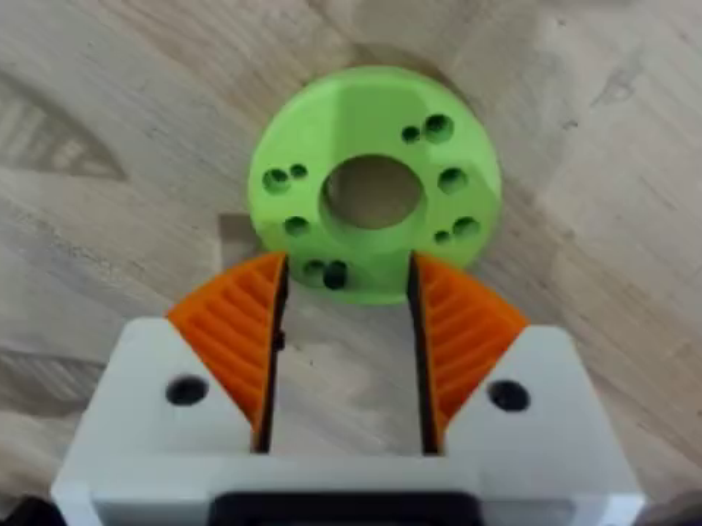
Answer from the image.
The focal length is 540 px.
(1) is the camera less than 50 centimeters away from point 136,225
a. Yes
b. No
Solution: a. Yes
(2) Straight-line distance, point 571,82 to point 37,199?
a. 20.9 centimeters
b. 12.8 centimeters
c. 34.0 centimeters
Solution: a. 20.9 centimeters
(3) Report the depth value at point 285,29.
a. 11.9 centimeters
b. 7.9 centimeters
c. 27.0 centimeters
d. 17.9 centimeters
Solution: d. 17.9 centimeters
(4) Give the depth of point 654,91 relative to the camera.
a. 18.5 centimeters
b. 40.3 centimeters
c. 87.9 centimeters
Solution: a. 18.5 centimeters
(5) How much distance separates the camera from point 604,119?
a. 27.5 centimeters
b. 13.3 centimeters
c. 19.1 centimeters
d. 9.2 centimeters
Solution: c. 19.1 centimeters
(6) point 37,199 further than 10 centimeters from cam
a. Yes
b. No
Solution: a. Yes
